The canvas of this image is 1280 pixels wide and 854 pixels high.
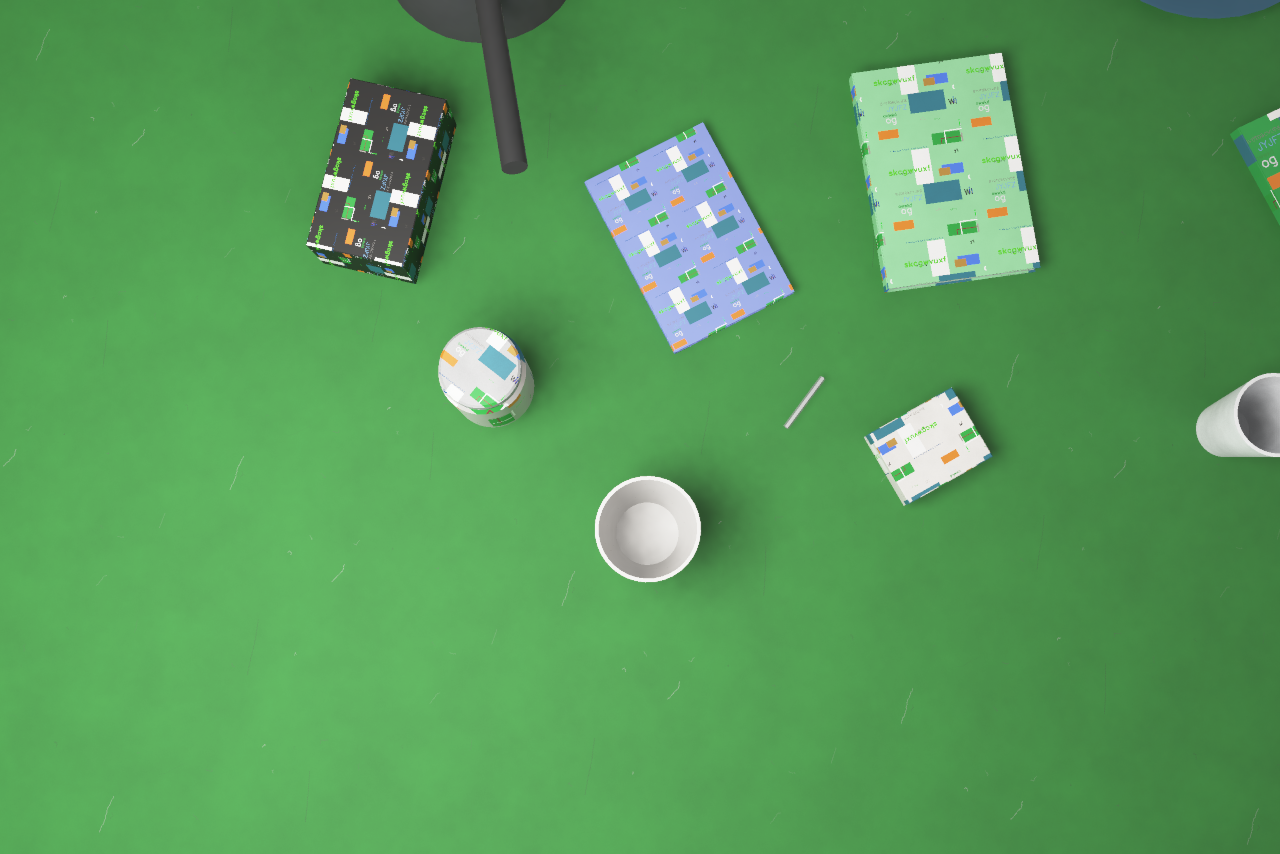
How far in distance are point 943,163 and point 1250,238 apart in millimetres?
293

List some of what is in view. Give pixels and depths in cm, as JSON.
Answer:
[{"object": "cup", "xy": [647, 529], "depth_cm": 122.8}]

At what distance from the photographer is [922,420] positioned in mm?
1216

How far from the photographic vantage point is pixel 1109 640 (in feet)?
4.001

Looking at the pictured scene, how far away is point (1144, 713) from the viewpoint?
1212 millimetres

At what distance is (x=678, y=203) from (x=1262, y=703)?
686mm

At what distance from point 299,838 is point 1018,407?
0.746 meters

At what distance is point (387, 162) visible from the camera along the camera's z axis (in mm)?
1203

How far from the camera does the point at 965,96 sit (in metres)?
1.263

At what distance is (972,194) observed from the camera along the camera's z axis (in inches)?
49.29

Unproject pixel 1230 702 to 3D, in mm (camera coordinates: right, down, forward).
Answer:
(522, 244, 1213)

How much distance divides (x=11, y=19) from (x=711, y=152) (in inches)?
26.42

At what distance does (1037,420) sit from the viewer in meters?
1.244

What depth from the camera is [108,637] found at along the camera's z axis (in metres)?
1.221

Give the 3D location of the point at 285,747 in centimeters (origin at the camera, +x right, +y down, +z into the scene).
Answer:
(-31.3, 28.3, 120.9)
